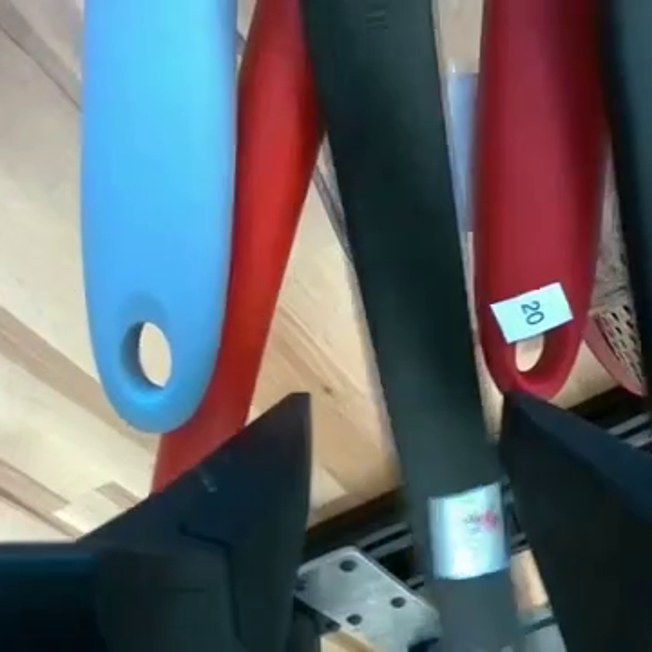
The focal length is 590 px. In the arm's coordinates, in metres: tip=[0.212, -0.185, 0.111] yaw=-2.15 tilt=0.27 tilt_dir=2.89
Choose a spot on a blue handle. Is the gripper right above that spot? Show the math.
Blue handle: pixel (158, 201)
Spot straight below the gripper: (418, 420)
Offset right in the image ≈ -0.040 m
Offset up in the image ≈ 0.042 m
Image right, in the arm's axes = (cos(yaw), sin(yaw)) = (cos(-2.15), sin(-2.15)) = (-0.547, -0.837)
Image up, in the arm's axes = (-sin(yaw), cos(yaw)) = (0.837, -0.547)
Move = offset right · image right + offset up · image up = -0.040 · (-0.547, -0.837) + 0.042 · (0.837, -0.547) = (0.057, 0.011) m
Goal = tip + move = (0.212, -0.185) + (0.057, 0.011) = (0.269, -0.174) m
Distance to move = √(0.057² + 0.011²) = 0.058 m
Lined up (within 0.02 m)? 0.058 ≥ 0.02, so no
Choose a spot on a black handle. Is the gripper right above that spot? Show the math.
Black handle: pixel (402, 326)
Spot straight below the gripper: (418, 420)
Offset right in the image ≈ -0.005 m
Offset up in the image ≈ 0.023 m
Image right, in the arm's axes = (cos(yaw), sin(yaw)) = (cos(-2.15), sin(-2.15)) = (-0.547, -0.837)
Image up, in the arm's axes = (-sin(yaw), cos(yaw)) = (0.837, -0.547)
Move = offset right · image right + offset up · image up = -0.005 · (-0.547, -0.837) + 0.023 · (0.837, -0.547) = (0.022, -0.008) m
Goal = tip + move = (0.212, -0.185) + (0.022, -0.008) = (0.234, -0.193) m
Distance to move = √(0.022² + (-0.008)²) = 0.023 m
Lined up (within 0.02 m)? 0.023 ≥ 0.02, so no
